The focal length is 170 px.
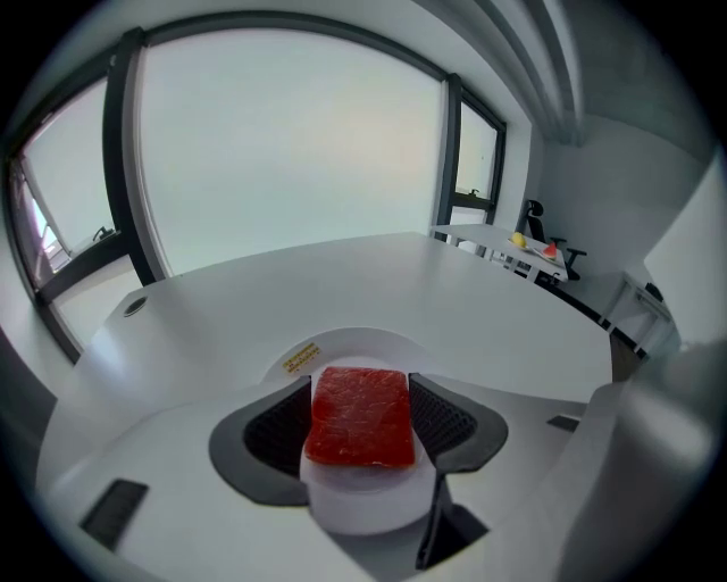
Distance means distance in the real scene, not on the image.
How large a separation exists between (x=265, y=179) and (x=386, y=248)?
0.568 metres

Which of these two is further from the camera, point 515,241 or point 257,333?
point 515,241

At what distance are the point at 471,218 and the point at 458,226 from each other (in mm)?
807

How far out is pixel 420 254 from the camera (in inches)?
15.92

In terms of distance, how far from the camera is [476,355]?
0.167m

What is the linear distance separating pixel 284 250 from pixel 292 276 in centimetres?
15.0

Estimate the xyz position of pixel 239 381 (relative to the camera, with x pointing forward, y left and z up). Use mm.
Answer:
(134, 122, -87)

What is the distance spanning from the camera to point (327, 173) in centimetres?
65.8

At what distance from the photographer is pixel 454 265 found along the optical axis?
35.7 centimetres

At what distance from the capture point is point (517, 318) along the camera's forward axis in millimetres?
214

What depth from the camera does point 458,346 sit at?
0.179 metres

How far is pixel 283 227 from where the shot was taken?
68.0 centimetres

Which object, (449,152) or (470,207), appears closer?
(449,152)

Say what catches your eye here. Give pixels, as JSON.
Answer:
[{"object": "white plate", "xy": [366, 340]}, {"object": "small yellow sticker", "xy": [301, 360]}]

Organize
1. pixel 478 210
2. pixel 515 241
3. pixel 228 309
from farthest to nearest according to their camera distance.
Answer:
pixel 478 210 → pixel 515 241 → pixel 228 309

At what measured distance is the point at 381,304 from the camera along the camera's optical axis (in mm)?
242

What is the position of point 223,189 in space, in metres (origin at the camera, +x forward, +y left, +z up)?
(0.479, 0.530, 0.388)

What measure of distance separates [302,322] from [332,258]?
194mm
